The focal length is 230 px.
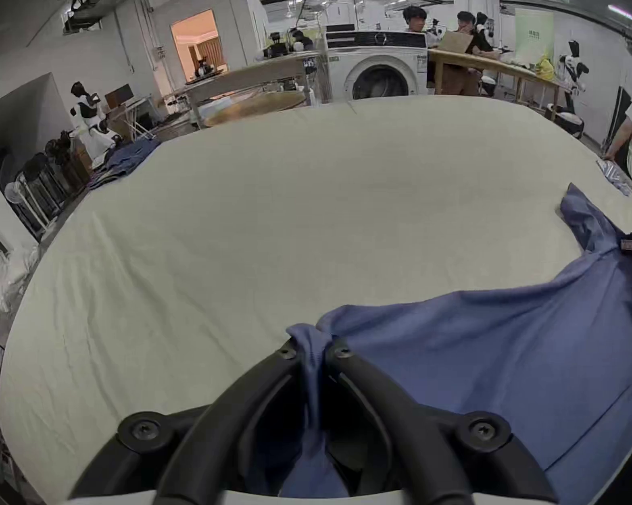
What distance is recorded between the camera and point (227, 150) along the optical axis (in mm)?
512

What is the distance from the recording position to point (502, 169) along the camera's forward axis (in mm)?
335

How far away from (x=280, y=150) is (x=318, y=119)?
0.706 ft

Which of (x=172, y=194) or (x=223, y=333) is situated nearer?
(x=223, y=333)

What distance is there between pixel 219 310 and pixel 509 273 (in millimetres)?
331

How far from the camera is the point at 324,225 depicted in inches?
11.47

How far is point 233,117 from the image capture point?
4.081 ft

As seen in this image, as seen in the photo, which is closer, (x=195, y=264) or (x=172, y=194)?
(x=195, y=264)

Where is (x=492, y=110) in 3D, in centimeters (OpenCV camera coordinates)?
(67.2, -51.8, 58.2)

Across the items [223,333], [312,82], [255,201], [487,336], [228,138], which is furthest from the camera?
[312,82]

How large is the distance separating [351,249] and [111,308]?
0.338 meters

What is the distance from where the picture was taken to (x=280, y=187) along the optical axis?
14.21 inches

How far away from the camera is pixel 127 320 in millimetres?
222

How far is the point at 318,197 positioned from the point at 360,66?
43.23 inches

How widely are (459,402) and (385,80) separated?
4.662ft

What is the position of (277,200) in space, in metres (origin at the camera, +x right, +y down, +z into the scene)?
(-0.058, -0.078, 0.337)

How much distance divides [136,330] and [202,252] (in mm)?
136

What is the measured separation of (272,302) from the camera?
228 mm

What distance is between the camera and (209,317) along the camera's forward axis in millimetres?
221

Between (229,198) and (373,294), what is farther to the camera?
(229,198)

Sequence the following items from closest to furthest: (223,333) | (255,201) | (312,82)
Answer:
(223,333), (255,201), (312,82)

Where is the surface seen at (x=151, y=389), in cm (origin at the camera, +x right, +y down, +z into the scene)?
(-16.5, 14.5, 16.8)

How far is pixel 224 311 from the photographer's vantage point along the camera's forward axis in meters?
0.225
